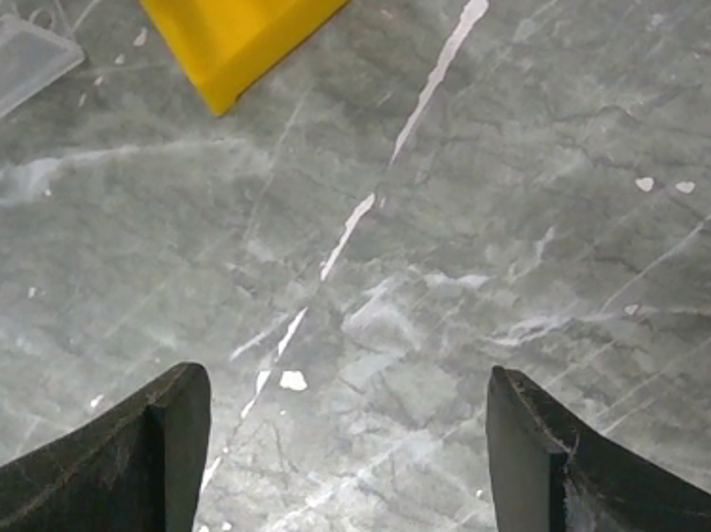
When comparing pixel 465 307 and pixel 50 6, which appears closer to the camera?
pixel 465 307

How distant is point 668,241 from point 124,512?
0.562ft

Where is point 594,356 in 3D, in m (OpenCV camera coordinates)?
(0.068, 0.026, 0.232)

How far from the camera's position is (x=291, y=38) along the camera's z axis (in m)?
0.26

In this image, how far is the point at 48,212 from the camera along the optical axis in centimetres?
29.6

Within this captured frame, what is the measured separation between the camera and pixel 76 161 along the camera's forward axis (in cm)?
29.2

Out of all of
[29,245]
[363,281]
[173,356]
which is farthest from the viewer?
[29,245]

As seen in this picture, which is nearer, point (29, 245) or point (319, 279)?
point (319, 279)

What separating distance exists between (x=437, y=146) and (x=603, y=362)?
3.17 inches

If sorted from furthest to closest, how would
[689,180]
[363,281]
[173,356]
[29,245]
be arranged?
[29,245] > [173,356] > [363,281] > [689,180]

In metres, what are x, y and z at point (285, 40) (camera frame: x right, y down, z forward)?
(-0.022, -0.071, 0.261)

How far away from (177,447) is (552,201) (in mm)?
141

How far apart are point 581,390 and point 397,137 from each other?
9.4 centimetres

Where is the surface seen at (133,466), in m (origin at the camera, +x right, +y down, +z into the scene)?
(-0.030, 0.028, 0.113)

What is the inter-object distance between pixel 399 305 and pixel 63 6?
0.16m

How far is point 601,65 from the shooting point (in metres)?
0.23

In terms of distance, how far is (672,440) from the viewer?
0.735 ft

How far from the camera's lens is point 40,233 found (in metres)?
0.30

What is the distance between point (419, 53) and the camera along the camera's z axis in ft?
0.83

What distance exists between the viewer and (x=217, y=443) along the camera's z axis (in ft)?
0.89

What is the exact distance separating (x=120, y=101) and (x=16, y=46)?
5.0 cm

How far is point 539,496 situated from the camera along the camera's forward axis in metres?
0.10

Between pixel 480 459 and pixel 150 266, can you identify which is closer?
pixel 480 459
